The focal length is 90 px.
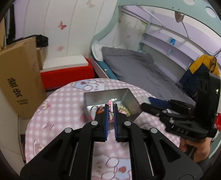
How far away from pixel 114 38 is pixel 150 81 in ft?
3.286

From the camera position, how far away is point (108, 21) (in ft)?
3.606

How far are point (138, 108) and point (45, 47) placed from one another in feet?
4.400

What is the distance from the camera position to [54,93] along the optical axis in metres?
0.251

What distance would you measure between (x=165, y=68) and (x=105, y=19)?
4.591 feet

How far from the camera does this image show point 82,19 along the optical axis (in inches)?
35.07

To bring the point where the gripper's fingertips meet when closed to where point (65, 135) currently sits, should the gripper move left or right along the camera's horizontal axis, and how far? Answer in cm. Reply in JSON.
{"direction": "left", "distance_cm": 4.0}

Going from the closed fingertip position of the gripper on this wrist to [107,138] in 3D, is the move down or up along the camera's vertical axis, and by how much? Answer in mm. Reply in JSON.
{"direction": "down", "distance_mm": 105}

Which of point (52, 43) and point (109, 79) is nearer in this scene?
point (109, 79)

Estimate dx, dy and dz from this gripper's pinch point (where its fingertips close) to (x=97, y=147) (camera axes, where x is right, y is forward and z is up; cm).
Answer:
(-3.4, 3.7, -11.7)

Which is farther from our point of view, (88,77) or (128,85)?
(88,77)

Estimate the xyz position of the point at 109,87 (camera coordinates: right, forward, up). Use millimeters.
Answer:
(-5, 348, -9)

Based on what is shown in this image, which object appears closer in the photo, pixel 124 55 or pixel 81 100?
pixel 81 100

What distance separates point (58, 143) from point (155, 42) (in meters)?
1.927

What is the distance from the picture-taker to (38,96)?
59.0 centimetres

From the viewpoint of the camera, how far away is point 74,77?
1085mm

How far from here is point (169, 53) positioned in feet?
3.983

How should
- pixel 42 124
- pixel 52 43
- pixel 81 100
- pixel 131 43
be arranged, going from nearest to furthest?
pixel 42 124 → pixel 81 100 → pixel 52 43 → pixel 131 43

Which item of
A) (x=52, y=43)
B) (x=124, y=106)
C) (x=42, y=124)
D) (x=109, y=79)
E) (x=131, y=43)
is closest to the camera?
(x=42, y=124)

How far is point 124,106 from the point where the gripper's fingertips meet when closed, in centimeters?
17.1

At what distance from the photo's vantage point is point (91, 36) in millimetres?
1153

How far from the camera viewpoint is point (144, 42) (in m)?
1.629

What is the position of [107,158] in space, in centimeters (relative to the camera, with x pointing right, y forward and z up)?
(-0.7, 15.0, -17.5)

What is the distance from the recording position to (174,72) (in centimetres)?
125.9

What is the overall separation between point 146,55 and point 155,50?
314 mm

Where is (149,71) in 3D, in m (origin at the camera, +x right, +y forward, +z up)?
(0.541, 1.109, 0.192)

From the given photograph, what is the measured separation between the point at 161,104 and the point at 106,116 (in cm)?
13.4
